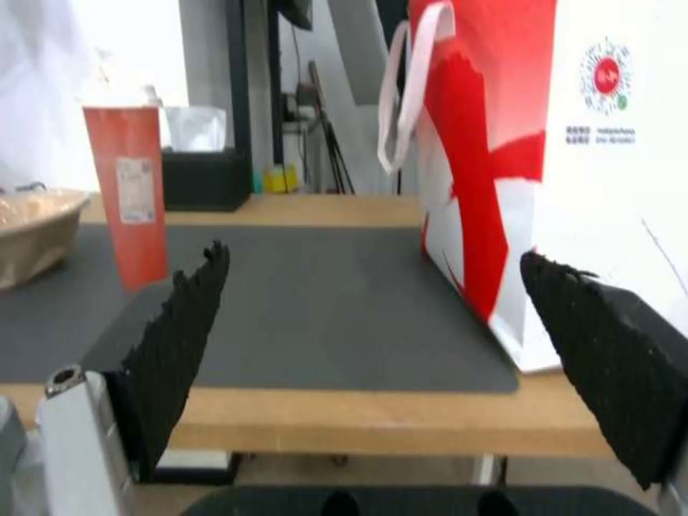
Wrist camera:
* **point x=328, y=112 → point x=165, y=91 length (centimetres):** 216
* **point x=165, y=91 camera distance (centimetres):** 85
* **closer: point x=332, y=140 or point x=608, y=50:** point x=608, y=50
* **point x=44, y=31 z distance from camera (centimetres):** 83
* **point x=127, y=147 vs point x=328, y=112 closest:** point x=127, y=147
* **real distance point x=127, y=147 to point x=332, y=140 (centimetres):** 240
